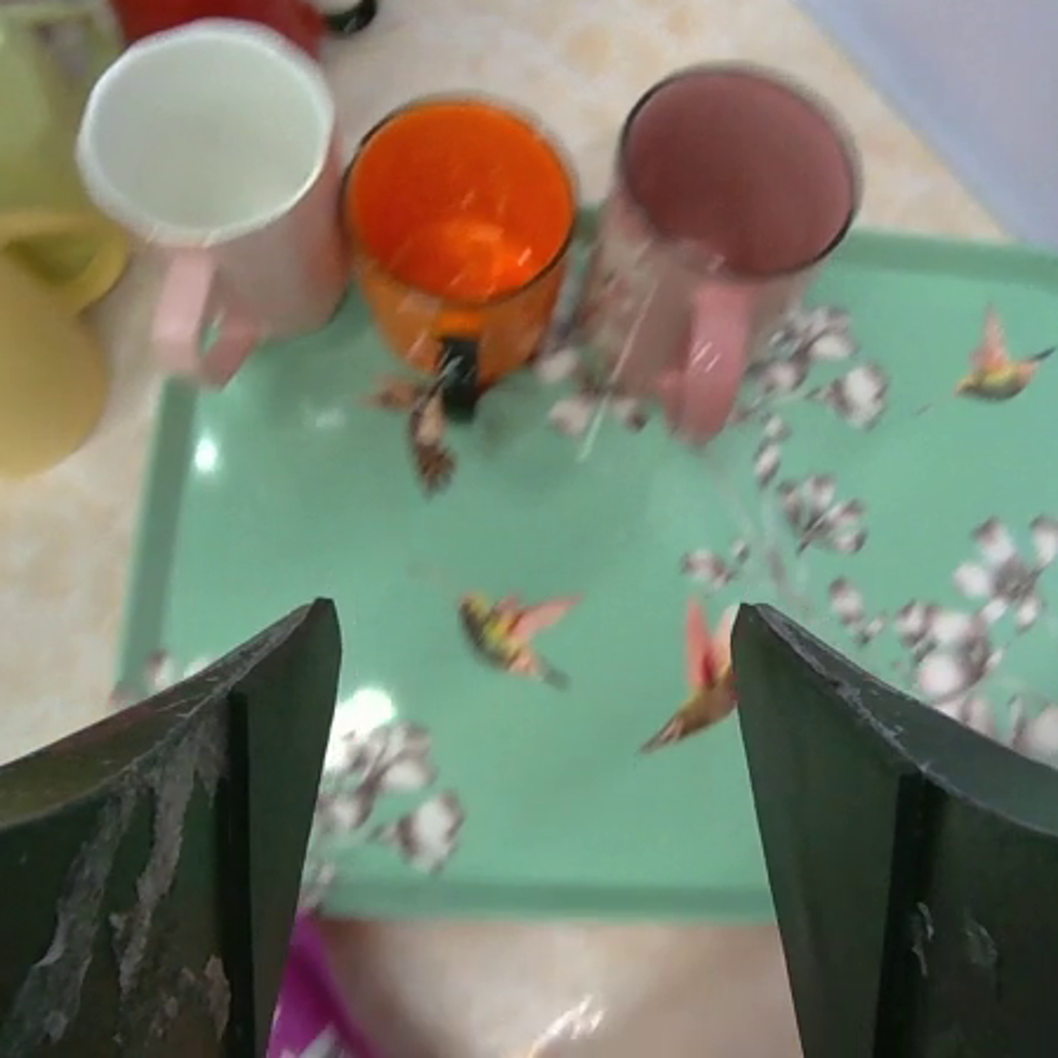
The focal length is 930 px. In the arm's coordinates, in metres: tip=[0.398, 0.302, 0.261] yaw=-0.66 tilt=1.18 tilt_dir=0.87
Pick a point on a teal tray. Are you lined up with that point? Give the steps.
Teal tray: at (971, 538)
Spot straight below the gripper: (474, 722)
Gap right in the picture ≈ 0.224 m
Gap up in the picture ≈ 0.085 m
Picture right, in the arm's axes = (cos(yaw), sin(yaw)) = (cos(-0.66), sin(-0.66)) = (0.790, -0.613)
Picture up, in the arm's axes = (-sin(yaw), cos(yaw)) = (0.613, 0.790)
Move = gap right · picture right + gap up · picture up = 0.224 · (0.790, -0.613) + 0.085 · (0.613, 0.790) = (0.229, -0.070) m
New position = tip + move = (0.398, 0.302) + (0.229, -0.070) = (0.627, 0.232) m
Length of the move = √(0.229² + (-0.070)²) = 0.239 m
Lined up (within 0.02 m)? 0.239 ≥ 0.02, so no
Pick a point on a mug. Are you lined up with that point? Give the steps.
Mug: at (208, 128)
Spot straight below the gripper: (474, 722)
Gap right in the picture ≈ -0.109 m
Gap up in the picture ≈ 0.206 m
Picture right, in the arm's axes = (cos(yaw), sin(yaw)) = (cos(-0.66), sin(-0.66)) = (0.790, -0.613)
Picture up, in the arm's axes = (-sin(yaw), cos(yaw)) = (0.613, 0.790)
Move = gap right · picture right + gap up · picture up = -0.109 · (0.790, -0.613) + 0.206 · (0.613, 0.790) = (0.040, 0.230) m
New position = tip + move = (0.398, 0.302) + (0.040, 0.230) = (0.438, 0.532) m
Length of the move = √(0.040² + 0.230²) = 0.233 m
Lined up (within 0.02 m)? 0.233 ≥ 0.02, so no
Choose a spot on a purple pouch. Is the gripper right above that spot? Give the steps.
Purple pouch: at (312, 1023)
Spot straight below the gripper: (474, 722)
Gap right in the picture ≈ -0.050 m
Gap up in the picture ≈ -0.098 m
Picture right, in the arm's axes = (cos(yaw), sin(yaw)) = (cos(-0.66), sin(-0.66)) = (0.790, -0.613)
Picture up, in the arm's axes = (-sin(yaw), cos(yaw)) = (0.613, 0.790)
Move = gap right · picture right + gap up · picture up = -0.050 · (0.790, -0.613) + (-0.098) · (0.613, 0.790) = (-0.100, -0.047) m
New position = tip + move = (0.398, 0.302) + (-0.100, -0.047) = (0.298, 0.255) m
Length of the move = √((-0.100)² + (-0.047)²) = 0.110 m
Lined up (within 0.02 m)? 0.110 ≥ 0.02, so no
